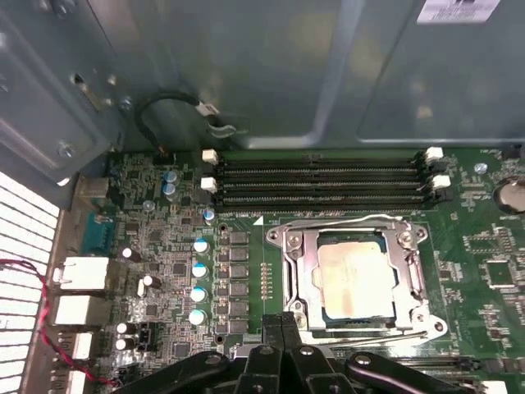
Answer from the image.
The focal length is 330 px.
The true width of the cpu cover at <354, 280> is 5 centimetres.
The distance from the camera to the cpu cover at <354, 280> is 19 centimetres.
